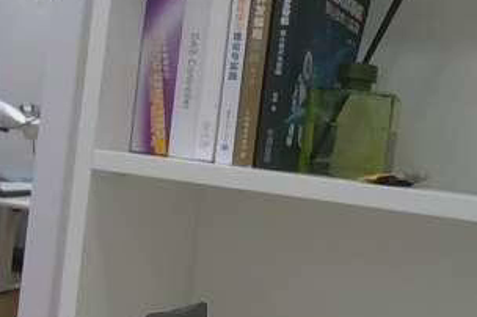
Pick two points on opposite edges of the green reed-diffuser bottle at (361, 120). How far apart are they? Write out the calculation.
True size ≈ 9.0 cm
Opposite edges: (307, 114), (395, 125)
Apparent size = sqrt((395 - 307)^2 + (125 - 114)^2) = 89 px
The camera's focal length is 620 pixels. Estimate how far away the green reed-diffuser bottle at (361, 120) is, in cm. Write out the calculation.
Depth = focal length * true size / apparent size = 620 * 9.0 / 89 = 62.7 cm
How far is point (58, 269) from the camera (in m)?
0.847
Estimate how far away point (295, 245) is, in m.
0.757
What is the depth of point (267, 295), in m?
0.765
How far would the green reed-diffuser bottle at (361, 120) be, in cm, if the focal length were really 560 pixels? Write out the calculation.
Depth = focal length * true size / apparent size = 560 * 9.0 / 89 = 56.6 cm
